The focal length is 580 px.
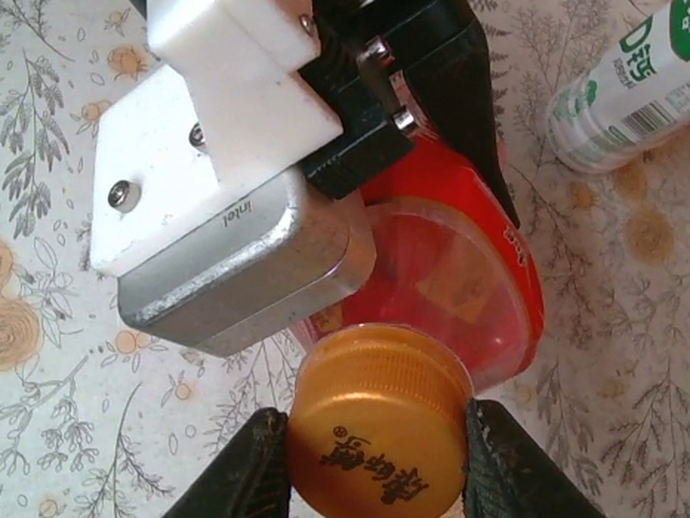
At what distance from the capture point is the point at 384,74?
0.298 feet

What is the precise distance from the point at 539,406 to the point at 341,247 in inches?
12.04

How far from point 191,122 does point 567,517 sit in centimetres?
8.1

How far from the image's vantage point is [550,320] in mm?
366

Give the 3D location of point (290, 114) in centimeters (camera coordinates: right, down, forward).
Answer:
(-0.8, -2.0, 8.1)

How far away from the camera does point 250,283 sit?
0.094m

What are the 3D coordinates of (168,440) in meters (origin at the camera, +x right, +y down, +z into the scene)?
(-0.098, 0.100, 0.324)

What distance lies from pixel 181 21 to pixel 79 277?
29.6 cm

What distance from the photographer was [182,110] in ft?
0.336

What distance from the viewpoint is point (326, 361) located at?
9.0 centimetres

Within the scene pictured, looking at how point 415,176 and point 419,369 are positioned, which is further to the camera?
point 415,176

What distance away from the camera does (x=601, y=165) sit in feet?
1.182

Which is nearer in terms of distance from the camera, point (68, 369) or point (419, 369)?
point (419, 369)

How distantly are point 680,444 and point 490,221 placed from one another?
33.3 centimetres

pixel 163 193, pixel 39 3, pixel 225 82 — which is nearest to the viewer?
pixel 225 82

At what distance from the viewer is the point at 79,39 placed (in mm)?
350

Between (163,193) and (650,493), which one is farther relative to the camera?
(650,493)

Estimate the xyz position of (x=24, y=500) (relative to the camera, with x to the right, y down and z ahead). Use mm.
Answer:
(-169, 127, 310)

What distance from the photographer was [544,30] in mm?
398

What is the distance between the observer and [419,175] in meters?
0.120

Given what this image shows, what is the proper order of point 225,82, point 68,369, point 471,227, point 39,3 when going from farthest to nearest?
point 39,3
point 68,369
point 471,227
point 225,82

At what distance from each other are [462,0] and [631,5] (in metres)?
0.366

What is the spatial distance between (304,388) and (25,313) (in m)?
0.290
